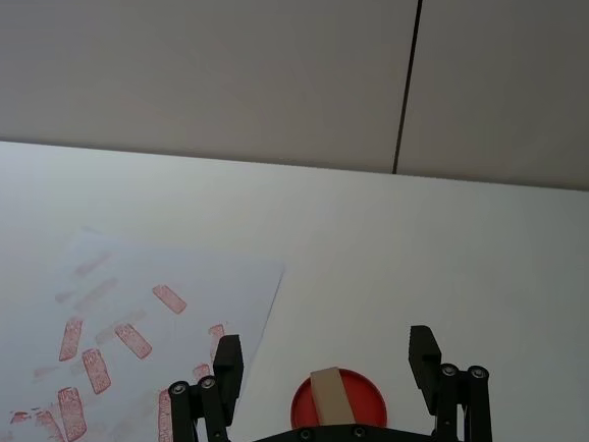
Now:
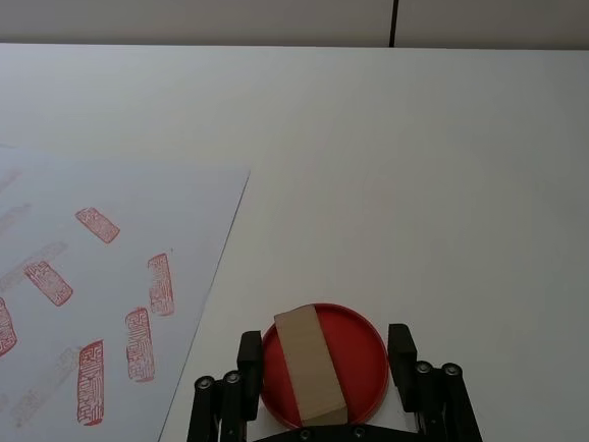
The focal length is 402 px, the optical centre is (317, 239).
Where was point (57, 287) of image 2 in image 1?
[140, 344]
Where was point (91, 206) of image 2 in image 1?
[163, 284]
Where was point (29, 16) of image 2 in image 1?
[116, 132]
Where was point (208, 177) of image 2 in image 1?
[253, 267]
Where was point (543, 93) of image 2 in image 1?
[509, 216]
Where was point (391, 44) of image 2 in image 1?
[394, 170]
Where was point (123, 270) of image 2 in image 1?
[190, 334]
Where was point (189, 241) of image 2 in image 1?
[239, 316]
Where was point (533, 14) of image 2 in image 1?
[501, 157]
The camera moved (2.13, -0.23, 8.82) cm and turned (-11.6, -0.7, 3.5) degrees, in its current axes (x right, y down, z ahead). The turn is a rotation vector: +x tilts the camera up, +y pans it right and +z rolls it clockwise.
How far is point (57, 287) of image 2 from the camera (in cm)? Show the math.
In image 1: (140, 344)
Lens distortion: small
Without the rotation = (140, 344) rotated by (11.6, 0.7, -3.5) degrees = (156, 270)
Shift in x = 156 - 57 = 99 px
Pixels from centre = 156 - 317 = -161 px
Depth = (focal length * move right - pixels from centre * move ahead) / shift = (402 * 2.13 - (-161) * 8.82) / 99 = (856.26 - (-1420.02)) / 99 = 2276.28 / 99 = 23.0 cm
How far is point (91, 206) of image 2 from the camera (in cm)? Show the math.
In image 1: (163, 284)
Lens distortion: small
Without the rotation = (163, 284) rotated by (11.6, 0.7, -3.5) degrees = (170, 211)
Shift in x = 170 - 91 = 79 px
Pixels from centre = 170 - 317 = -147 px
Depth = (focal length * move right - pixels from centre * move ahead) / shift = (402 * 2.13 - (-147) * 8.82) / 79 = (856.26 - (-1296.54)) / 79 = 2152.8 / 79 = 27.3 cm
